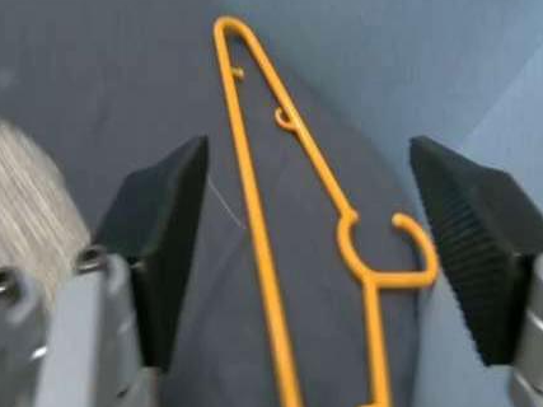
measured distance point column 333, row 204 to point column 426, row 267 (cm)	10.1
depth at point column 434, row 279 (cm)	37.9
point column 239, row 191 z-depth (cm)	33.9
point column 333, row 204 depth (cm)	38.4
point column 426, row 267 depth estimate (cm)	39.2
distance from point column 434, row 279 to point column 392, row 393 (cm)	10.5
